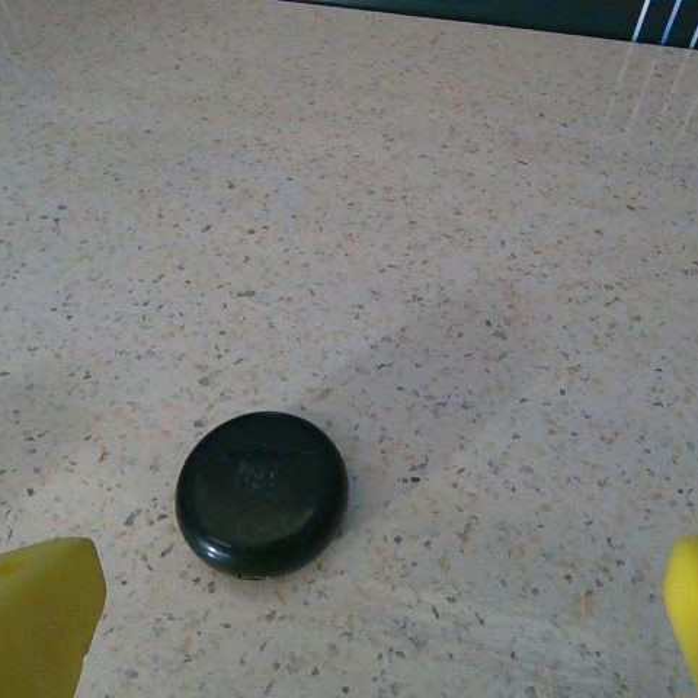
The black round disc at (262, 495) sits 2.8 inches from the gripper's fingertips.
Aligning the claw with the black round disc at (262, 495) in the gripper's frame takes 1.3 inches to the left and 1.2 inches down.
